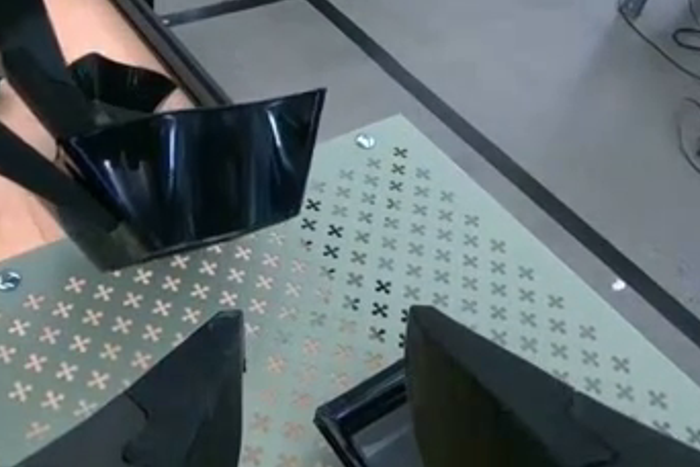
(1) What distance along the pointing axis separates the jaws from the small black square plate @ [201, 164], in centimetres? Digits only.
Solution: 8.6
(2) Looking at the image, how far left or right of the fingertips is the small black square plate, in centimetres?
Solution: left by 2.6
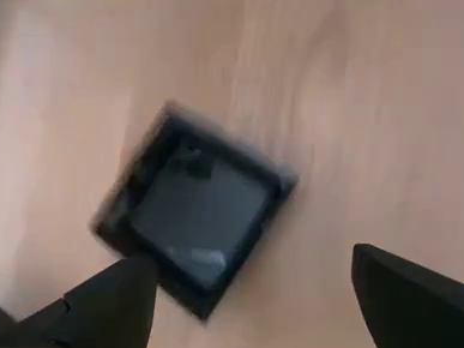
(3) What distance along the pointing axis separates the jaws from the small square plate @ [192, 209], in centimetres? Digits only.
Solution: 4.4
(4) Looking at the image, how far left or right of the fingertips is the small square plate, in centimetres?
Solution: left by 1.9
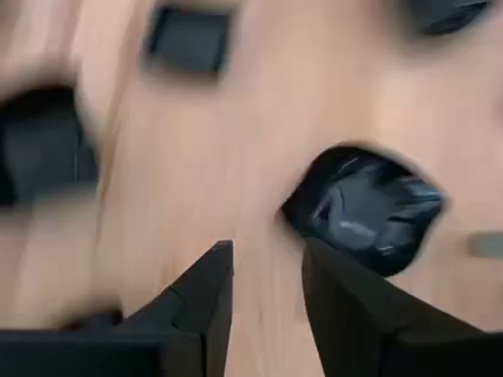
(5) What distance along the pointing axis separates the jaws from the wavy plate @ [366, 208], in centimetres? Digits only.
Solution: 13.1
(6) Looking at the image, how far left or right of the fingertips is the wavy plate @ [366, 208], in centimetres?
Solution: right by 8.0
